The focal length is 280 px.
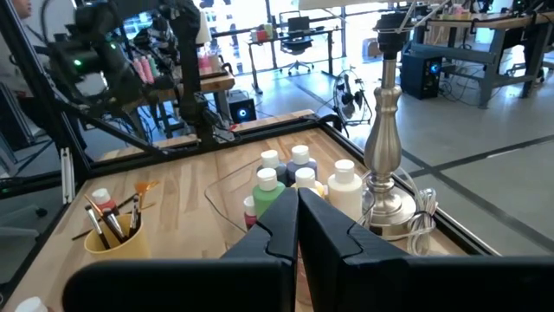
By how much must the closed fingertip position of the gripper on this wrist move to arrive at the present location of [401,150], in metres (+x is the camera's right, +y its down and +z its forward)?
(0.195, -0.027, 0.351)

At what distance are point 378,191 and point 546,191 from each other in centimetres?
192.1

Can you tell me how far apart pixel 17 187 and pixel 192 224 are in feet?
1.864

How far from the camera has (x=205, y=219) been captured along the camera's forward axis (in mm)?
586

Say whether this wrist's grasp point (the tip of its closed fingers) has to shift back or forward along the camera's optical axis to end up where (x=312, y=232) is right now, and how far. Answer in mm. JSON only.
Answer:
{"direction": "back", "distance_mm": 25}

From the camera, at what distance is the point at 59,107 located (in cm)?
70.3

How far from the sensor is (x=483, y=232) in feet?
4.885

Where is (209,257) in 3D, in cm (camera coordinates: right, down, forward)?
(-11.4, 17.8, 49.1)

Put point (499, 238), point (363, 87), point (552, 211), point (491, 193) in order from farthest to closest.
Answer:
point (363, 87) > point (491, 193) > point (552, 211) > point (499, 238)

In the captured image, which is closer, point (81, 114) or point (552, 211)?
point (81, 114)

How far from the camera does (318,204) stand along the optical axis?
0.293ft

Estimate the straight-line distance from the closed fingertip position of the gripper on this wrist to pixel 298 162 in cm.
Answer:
34.4

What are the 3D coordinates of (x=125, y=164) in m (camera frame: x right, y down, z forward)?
(-0.437, 0.025, 0.823)

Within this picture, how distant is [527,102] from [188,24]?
11.504 ft

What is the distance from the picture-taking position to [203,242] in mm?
526

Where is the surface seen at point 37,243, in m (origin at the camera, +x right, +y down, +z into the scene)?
(-0.492, 0.183, 0.578)

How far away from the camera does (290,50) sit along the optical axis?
3961 millimetres

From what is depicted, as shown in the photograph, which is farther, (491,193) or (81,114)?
(491,193)

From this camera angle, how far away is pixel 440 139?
2.414 metres

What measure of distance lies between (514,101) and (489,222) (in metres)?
2.105

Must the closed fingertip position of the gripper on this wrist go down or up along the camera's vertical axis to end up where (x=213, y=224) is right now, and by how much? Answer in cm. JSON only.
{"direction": "down", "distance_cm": 12.1}

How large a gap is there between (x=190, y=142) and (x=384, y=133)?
633 millimetres

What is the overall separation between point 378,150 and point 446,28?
3556mm

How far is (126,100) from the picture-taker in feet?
1.925

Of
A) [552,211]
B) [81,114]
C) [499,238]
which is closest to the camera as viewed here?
[81,114]

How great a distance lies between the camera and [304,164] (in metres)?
0.454
